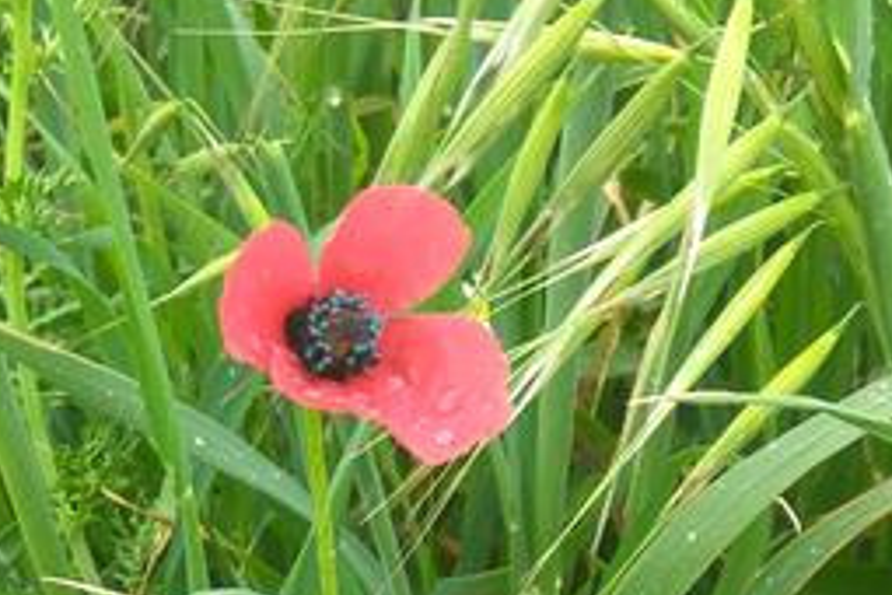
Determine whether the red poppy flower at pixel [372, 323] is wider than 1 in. yep
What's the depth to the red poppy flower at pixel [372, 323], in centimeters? 58.3
